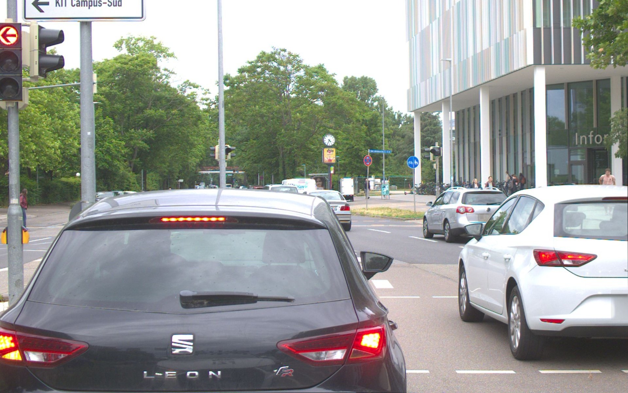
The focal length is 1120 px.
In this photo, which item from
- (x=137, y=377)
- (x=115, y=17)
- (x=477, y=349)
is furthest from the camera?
(x=115, y=17)

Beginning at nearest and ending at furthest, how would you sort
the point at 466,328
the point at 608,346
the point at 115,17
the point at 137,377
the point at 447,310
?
the point at 137,377 → the point at 608,346 → the point at 466,328 → the point at 447,310 → the point at 115,17

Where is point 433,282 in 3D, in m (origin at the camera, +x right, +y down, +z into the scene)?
(1.88, 1.37, 17.32)

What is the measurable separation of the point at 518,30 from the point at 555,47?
4791mm

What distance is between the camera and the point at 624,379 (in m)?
8.61

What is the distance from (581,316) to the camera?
26.6 ft

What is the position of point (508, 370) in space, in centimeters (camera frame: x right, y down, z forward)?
(157, 142, 899)

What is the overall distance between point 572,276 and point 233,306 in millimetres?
4688

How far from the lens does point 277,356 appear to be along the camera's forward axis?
410 cm

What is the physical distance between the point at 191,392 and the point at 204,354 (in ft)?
0.48

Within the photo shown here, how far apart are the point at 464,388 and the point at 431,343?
241 cm

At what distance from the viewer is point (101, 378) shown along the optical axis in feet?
13.2

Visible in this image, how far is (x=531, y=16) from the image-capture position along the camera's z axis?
222 ft

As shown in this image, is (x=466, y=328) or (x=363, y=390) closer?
(x=363, y=390)

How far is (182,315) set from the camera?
4123mm

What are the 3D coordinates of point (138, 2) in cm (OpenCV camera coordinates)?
(-248, -270, 1598)

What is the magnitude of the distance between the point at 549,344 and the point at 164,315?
492cm

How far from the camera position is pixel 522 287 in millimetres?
9353

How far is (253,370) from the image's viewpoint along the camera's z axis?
13.3 feet

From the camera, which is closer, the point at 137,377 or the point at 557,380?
the point at 137,377

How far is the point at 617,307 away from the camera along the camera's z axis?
8029 millimetres

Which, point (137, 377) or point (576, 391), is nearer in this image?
point (137, 377)

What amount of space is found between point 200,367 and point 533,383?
500 centimetres
